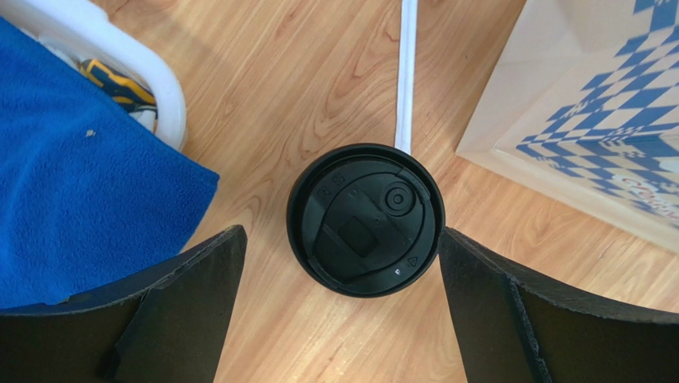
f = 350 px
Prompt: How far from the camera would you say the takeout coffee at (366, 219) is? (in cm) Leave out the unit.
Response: 18.0

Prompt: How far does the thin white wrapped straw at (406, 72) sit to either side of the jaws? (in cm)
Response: right by 4.9

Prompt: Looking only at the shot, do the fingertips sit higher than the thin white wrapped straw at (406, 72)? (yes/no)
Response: No

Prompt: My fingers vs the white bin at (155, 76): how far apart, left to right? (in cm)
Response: left by 9.5

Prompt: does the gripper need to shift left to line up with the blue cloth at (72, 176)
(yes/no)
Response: Yes

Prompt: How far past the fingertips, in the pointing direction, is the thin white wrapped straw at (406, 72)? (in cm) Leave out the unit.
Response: 16.8

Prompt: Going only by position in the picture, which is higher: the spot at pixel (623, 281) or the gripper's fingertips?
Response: The gripper's fingertips

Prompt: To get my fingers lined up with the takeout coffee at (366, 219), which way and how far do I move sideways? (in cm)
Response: right by 1.2

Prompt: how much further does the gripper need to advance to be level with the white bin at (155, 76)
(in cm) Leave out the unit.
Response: 7.3

